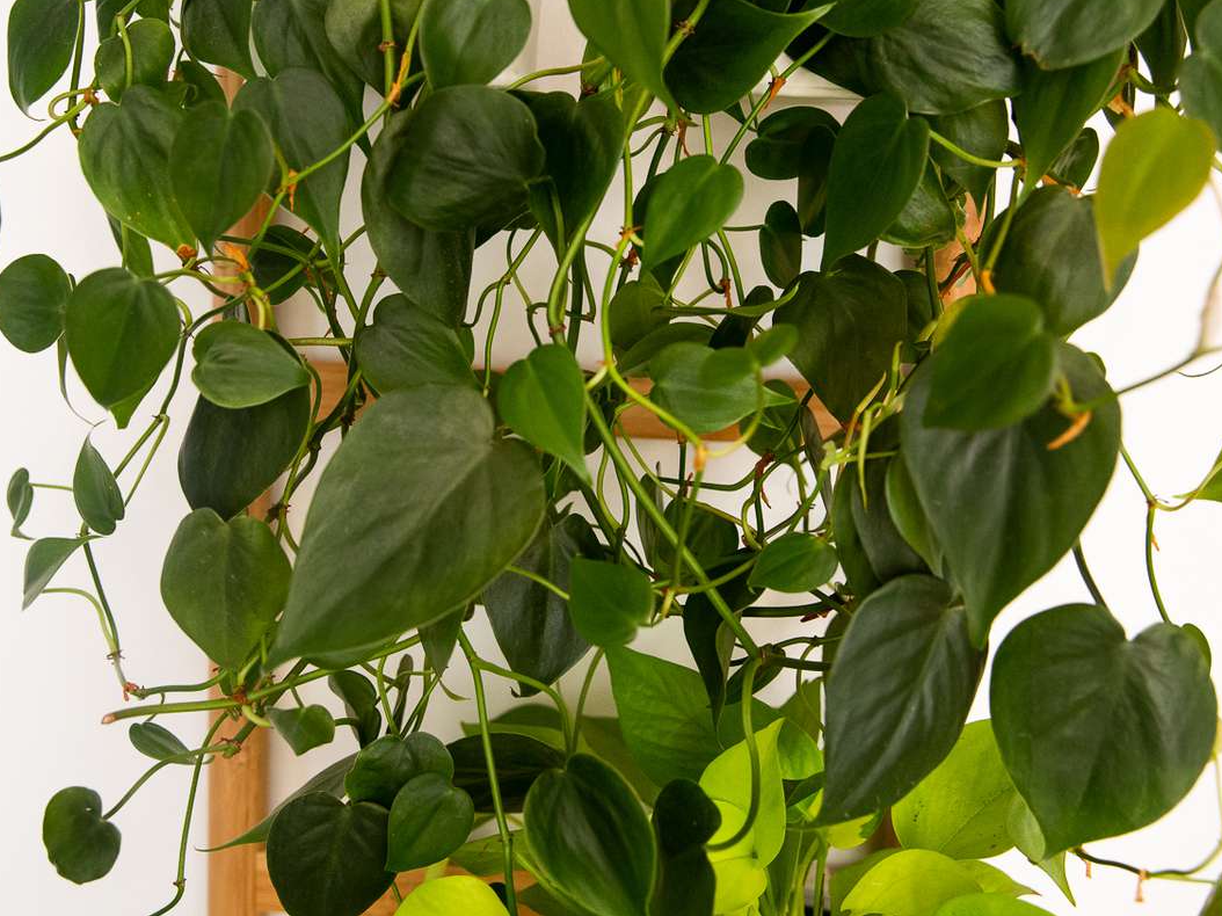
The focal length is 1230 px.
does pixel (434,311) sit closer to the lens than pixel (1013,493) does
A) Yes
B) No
B
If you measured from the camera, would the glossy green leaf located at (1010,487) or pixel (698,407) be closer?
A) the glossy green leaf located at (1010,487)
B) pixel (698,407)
A
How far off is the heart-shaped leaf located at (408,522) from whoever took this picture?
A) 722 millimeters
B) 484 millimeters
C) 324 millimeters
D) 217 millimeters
B
